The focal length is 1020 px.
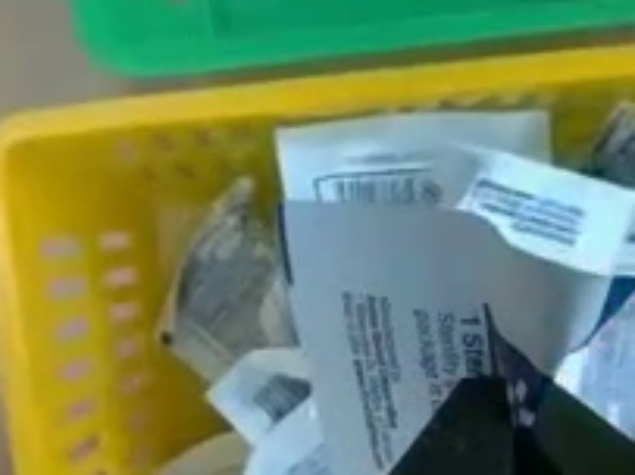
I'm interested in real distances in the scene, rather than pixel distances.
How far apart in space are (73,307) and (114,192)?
0.082 ft

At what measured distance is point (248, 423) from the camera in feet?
0.621

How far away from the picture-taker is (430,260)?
11.6 centimetres

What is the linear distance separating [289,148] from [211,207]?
2.06 inches

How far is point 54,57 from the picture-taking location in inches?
8.90

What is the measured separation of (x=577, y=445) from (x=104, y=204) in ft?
0.442

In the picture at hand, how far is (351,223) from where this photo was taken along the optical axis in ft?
0.406

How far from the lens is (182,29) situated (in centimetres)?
20.1

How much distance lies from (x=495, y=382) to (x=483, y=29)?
0.080 m

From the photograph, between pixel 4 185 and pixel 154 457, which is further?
pixel 154 457

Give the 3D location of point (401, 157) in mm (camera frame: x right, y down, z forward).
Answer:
(15, -13, 172)

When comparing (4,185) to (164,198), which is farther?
(164,198)

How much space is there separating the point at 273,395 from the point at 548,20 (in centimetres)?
8.3

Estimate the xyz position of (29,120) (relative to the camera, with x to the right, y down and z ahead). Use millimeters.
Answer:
(-45, -18, 166)

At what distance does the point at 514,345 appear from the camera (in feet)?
0.357

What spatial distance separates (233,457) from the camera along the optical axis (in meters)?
0.217

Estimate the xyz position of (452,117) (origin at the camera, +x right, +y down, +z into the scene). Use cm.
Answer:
(2.3, -2.1, 17.3)

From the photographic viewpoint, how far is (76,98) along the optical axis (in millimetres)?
226

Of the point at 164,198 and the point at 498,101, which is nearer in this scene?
the point at 498,101

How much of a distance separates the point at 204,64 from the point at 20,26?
0.078 meters

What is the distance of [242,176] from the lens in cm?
20.6
